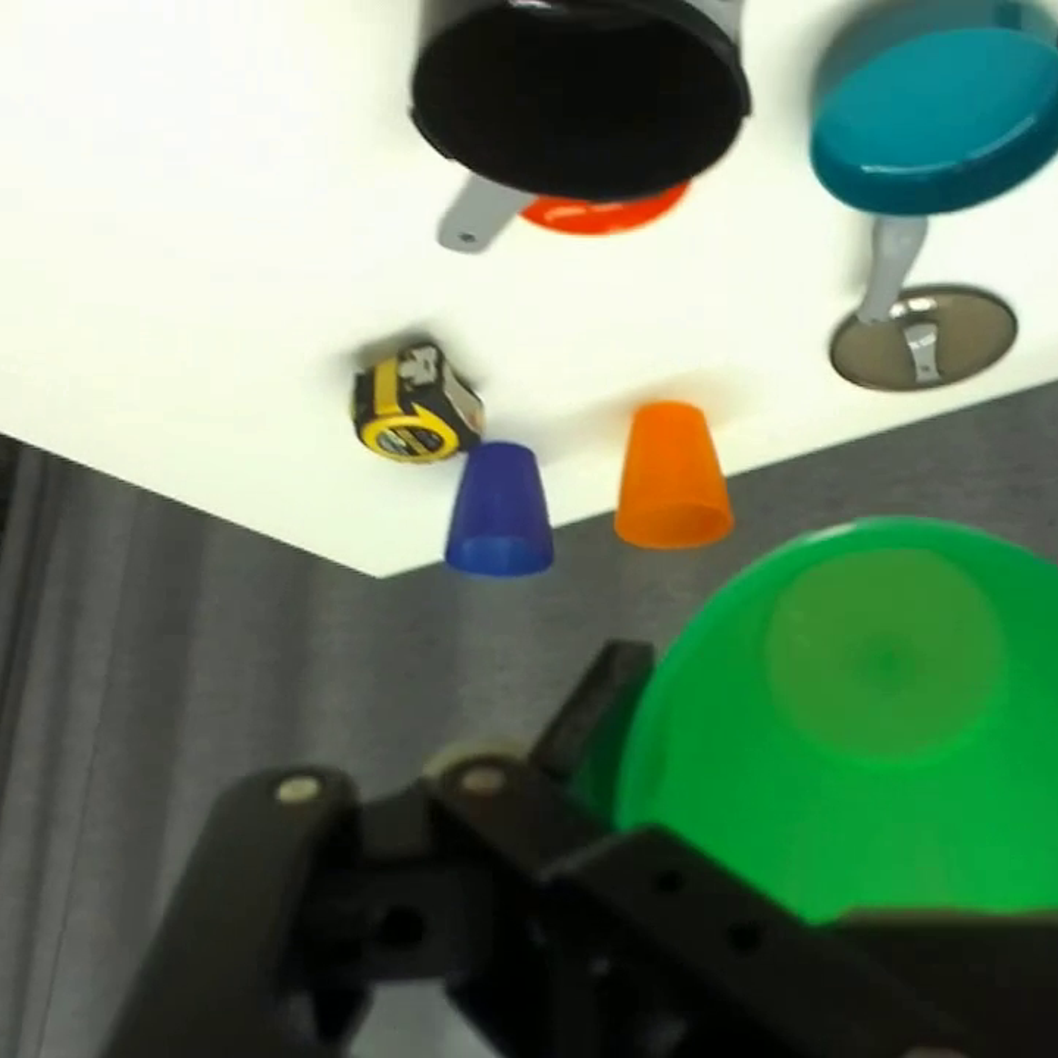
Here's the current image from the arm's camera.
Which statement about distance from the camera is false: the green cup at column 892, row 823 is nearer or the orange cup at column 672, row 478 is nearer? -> The orange cup is nearer.
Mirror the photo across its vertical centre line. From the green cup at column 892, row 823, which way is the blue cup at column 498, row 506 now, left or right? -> Right.
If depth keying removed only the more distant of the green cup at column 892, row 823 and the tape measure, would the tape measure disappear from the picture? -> Yes.
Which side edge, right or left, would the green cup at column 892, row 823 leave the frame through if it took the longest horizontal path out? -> Left.
